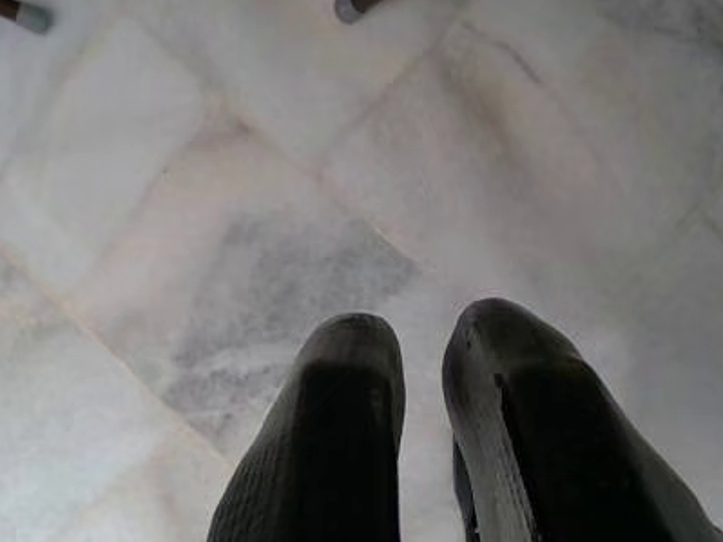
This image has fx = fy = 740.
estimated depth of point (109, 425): 69.6 centimetres
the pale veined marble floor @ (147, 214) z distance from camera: 71.6 centimetres
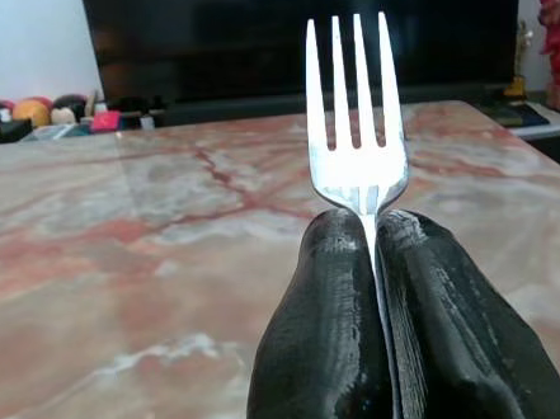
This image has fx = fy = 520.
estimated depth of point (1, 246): 44.7 centimetres
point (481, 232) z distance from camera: 36.7 centimetres
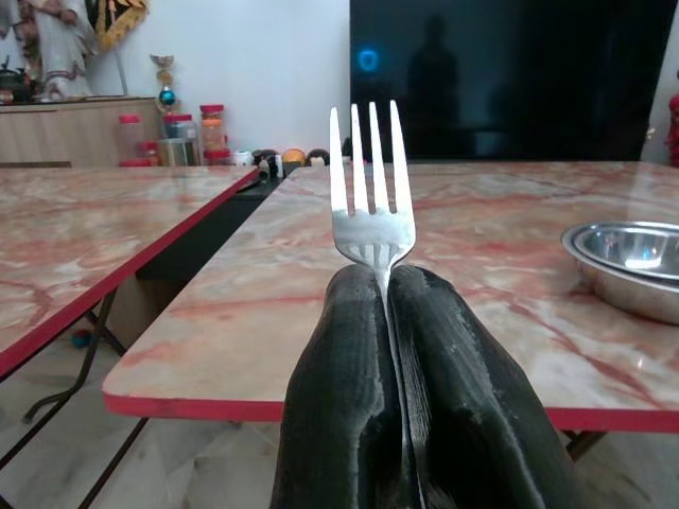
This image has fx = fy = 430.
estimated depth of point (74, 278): 46.5 centimetres
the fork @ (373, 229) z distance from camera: 11.6 centimetres
